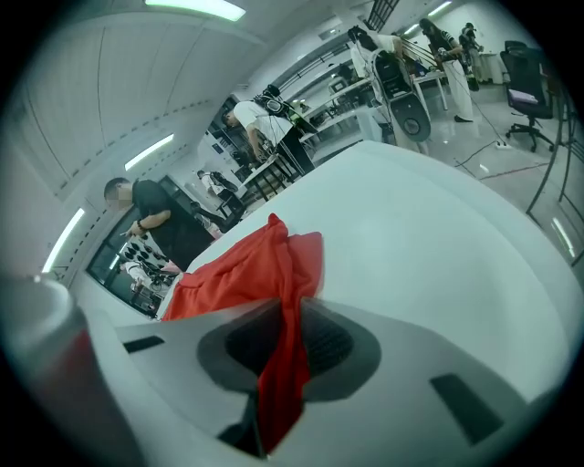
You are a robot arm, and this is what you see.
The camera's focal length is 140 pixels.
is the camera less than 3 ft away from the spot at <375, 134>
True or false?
false
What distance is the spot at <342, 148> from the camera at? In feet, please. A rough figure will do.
8 ft
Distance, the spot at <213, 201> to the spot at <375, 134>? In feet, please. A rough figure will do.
14 ft
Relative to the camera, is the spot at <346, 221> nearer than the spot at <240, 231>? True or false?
true
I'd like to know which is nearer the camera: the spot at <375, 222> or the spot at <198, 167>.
the spot at <375, 222>
